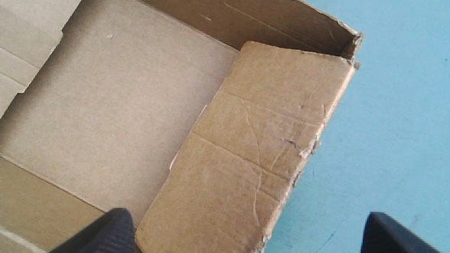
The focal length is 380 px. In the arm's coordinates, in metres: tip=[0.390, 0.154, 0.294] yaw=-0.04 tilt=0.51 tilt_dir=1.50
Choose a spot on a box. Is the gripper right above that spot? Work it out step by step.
Box: pixel (180, 104)
Spot straight below the gripper: (241, 209)
Gap right in the image ≈ -0.050 m
Gap up in the image ≈ 0.085 m
Image right, in the arm's axes = (cos(yaw), sin(yaw)) = (cos(-0.04), sin(-0.04)) = (0.999, -0.040)
Image up, in the arm's axes = (-sin(yaw), cos(yaw)) = (0.040, 0.999)
Move = gap right × image right + gap up × image up = -0.050 × (0.999, -0.040) + 0.085 × (0.040, 0.999) = (-0.047, 0.087) m
Goal = tip + move = (0.390, 0.154) + (-0.047, 0.087) = (0.343, 0.241) m
Distance to move = √((-0.047)² + 0.087²) = 0.099 m
Lined up (within 0.02 m)? 0.099 ≥ 0.02, so no
